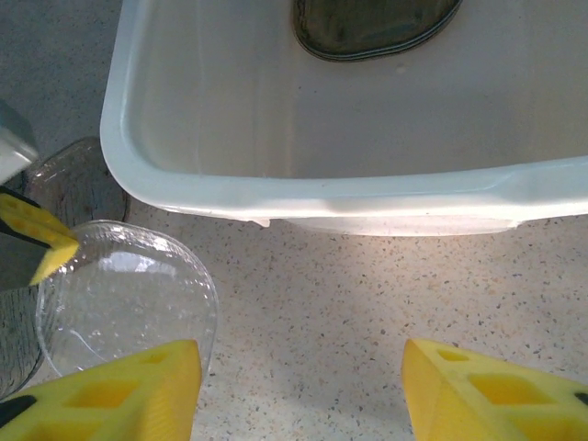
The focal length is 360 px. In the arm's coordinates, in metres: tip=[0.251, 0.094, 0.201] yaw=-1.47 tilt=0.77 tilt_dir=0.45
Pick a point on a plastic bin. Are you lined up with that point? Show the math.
Plastic bin: at (322, 197)
Spot straight below the gripper: (380, 332)
Gap right in the image ≈ 0.005 m, ignoring height (the point only appears left of the landing spot because of the viewpoint)
Gap up in the image ≈ 0.046 m
Image right, in the arm's axes = (cos(yaw), sin(yaw)) = (cos(-1.47), sin(-1.47)) = (0.101, -0.995)
Image up, in the arm's axes = (-sin(yaw), cos(yaw)) = (0.995, 0.101)
Move = gap right × image right + gap up × image up = 0.005 × (0.101, -0.995) + 0.046 × (0.995, 0.101) = (0.046, 0.000) m
New position = tip + move = (0.251, 0.094) + (0.046, 0.000) = (0.297, 0.094) m
Length of the move = √(0.046² + 0.000²) = 0.046 m
Lined up (within 0.02 m)? 0.046 ≥ 0.02, so no
